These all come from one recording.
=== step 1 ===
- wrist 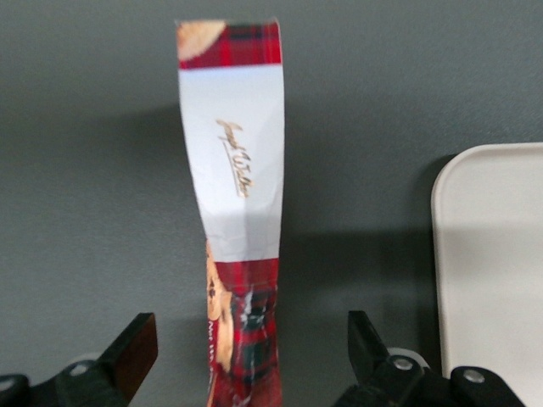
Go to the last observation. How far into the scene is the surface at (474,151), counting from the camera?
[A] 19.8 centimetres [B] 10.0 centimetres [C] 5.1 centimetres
A
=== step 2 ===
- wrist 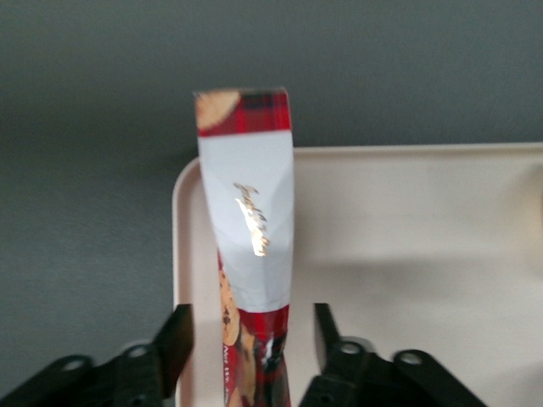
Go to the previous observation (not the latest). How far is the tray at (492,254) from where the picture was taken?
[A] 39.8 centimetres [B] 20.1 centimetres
B
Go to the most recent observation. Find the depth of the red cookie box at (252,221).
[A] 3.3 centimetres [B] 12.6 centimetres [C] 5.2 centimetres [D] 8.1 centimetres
B
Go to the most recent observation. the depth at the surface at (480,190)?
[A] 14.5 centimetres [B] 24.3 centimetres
B
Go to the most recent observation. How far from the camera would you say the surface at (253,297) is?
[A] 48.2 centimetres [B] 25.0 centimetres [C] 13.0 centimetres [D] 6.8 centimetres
C
